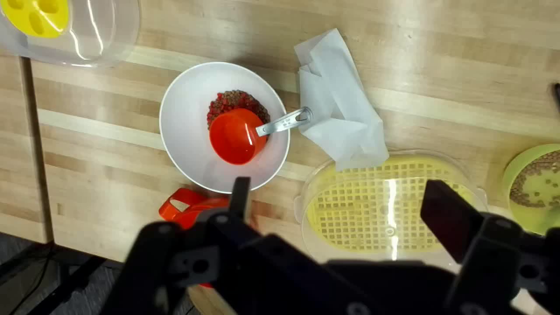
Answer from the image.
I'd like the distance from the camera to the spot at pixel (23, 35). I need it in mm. The camera is 454 mm from the spot at pixel (23, 35).
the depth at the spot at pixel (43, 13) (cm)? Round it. Around 42 cm.
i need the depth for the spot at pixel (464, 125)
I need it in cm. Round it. I'd say 42 cm.
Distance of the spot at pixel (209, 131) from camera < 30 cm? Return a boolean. False
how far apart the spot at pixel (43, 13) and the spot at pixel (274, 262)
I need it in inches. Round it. Somewhere around 20 in.
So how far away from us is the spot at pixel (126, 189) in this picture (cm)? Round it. Depth: 56 cm.
